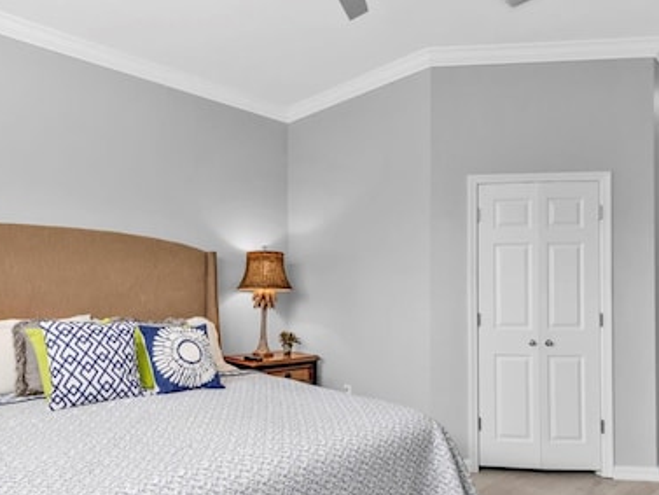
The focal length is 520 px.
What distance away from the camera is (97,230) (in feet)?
10.5

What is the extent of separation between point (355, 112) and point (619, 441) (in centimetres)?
294

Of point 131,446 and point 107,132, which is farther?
point 107,132

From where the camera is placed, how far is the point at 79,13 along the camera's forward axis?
292cm

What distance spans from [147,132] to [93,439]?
2.48 metres

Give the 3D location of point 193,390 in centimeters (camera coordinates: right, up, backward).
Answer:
(-70, -73, -252)

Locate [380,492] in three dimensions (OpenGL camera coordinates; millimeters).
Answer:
(178, -889, -1857)

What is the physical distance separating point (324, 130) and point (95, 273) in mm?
2258

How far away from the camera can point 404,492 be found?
1974 mm

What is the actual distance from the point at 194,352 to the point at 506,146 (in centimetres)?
253

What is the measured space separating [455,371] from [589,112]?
1.93m

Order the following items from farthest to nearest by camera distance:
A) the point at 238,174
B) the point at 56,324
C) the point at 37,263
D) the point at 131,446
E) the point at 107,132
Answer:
1. the point at 238,174
2. the point at 107,132
3. the point at 37,263
4. the point at 56,324
5. the point at 131,446

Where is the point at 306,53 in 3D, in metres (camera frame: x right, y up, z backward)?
(-0.18, 1.32, -3.68)

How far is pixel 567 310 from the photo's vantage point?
12.2ft

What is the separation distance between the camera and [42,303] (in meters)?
2.80

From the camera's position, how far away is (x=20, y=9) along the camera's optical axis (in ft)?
9.26

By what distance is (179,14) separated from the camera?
305 cm

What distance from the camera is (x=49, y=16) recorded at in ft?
9.57

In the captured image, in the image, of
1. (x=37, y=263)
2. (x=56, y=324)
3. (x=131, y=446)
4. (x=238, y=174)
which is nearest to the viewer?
(x=131, y=446)

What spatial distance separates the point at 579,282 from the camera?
12.2ft

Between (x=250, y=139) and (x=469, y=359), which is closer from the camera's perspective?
(x=469, y=359)

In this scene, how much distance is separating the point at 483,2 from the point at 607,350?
91.2 inches
